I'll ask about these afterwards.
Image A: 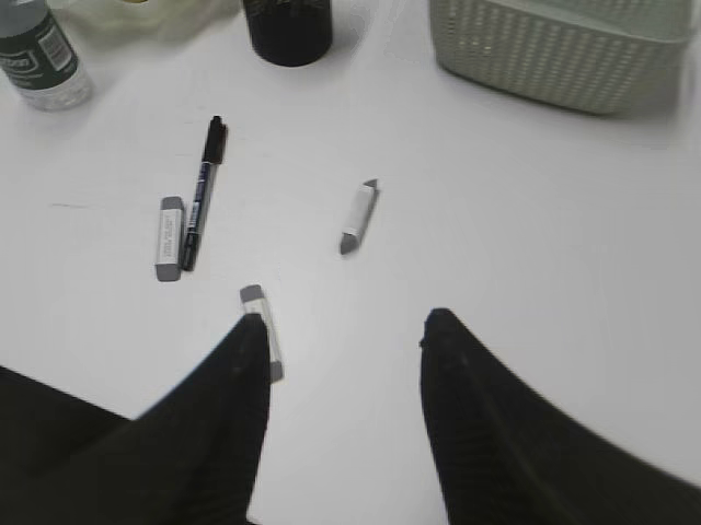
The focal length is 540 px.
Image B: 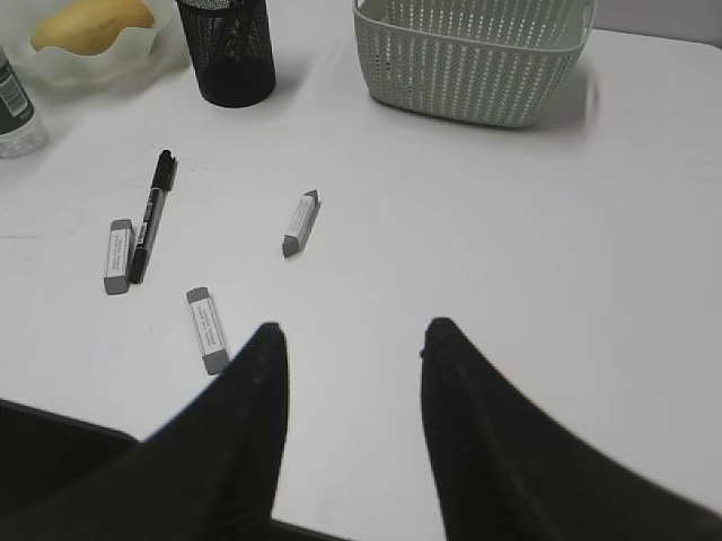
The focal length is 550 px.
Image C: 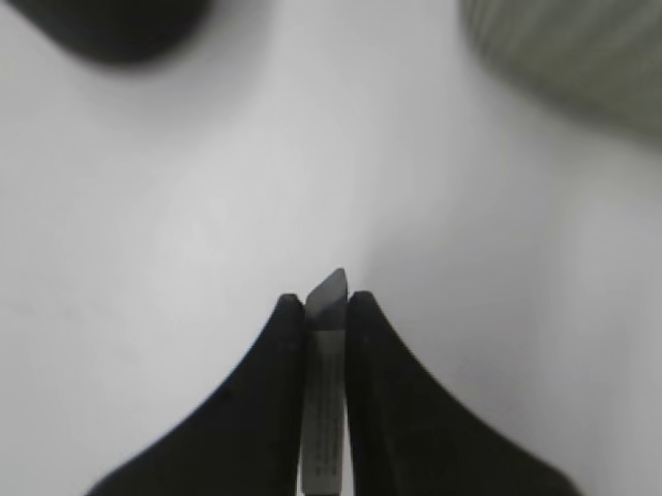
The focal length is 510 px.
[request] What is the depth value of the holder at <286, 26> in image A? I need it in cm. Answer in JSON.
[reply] {"value_cm": 43.5}
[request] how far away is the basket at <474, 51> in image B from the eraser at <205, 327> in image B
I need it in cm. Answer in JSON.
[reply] {"value_cm": 29.7}
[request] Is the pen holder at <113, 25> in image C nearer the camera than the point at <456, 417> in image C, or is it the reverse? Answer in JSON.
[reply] {"value": "point at <456, 417> in image C"}
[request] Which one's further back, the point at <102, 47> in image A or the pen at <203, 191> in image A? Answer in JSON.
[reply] {"value": "point at <102, 47> in image A"}
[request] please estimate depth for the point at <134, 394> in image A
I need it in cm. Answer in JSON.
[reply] {"value_cm": 32.9}
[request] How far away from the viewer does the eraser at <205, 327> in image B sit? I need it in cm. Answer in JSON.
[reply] {"value_cm": 36.9}
